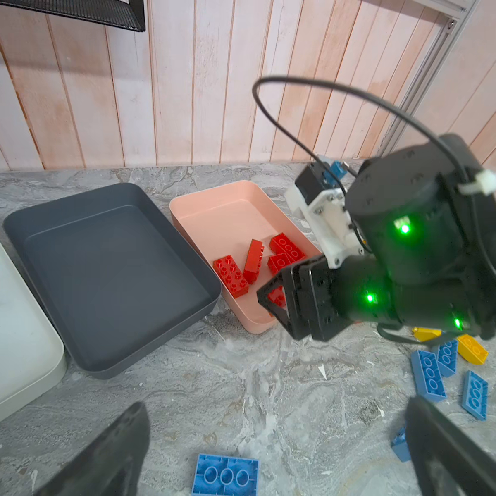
Prompt: Of the blue brick located at (x=223, y=474) and the red lego located at (x=226, y=267), is the red lego located at (x=226, y=267) the one that isn't nearer the camera?
Response: yes

Prompt: If a sonar at the camera pinged, whose echo would come back last, the blue brick located at (x=223, y=474) or the red lego located at (x=226, y=267)?
Response: the red lego

